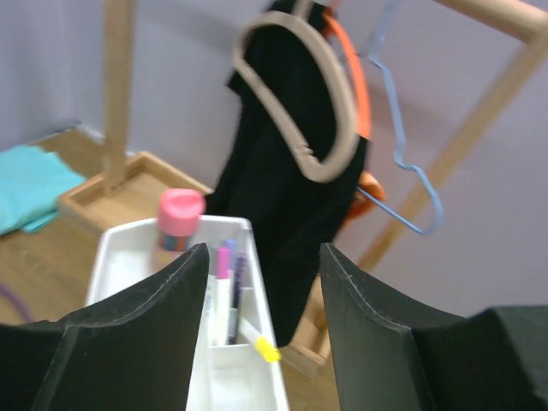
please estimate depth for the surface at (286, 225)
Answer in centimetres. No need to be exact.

43cm

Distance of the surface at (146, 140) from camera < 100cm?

yes

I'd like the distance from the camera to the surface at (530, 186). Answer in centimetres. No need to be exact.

51cm

